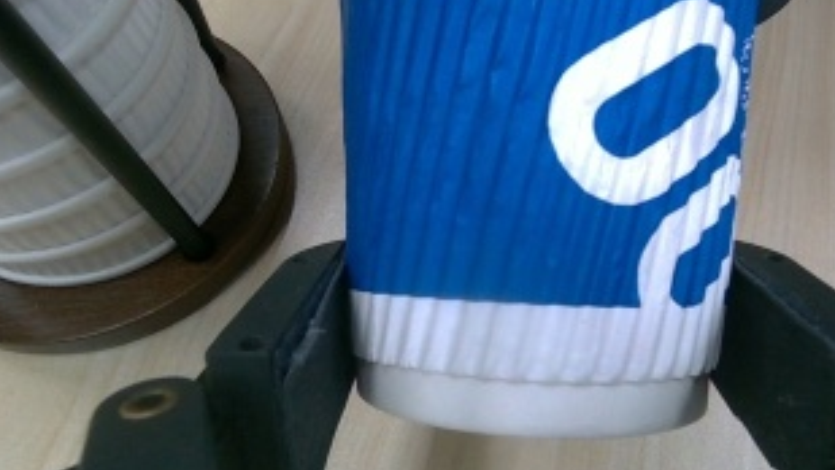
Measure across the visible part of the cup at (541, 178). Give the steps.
Actual size ≈ 4.7 cm
Edges: (349, 178), (739, 178)
Size in the image = 739 − 349 = 390 px
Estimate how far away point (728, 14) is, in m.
0.064
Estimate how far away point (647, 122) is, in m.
0.062
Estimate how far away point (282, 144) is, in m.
0.173
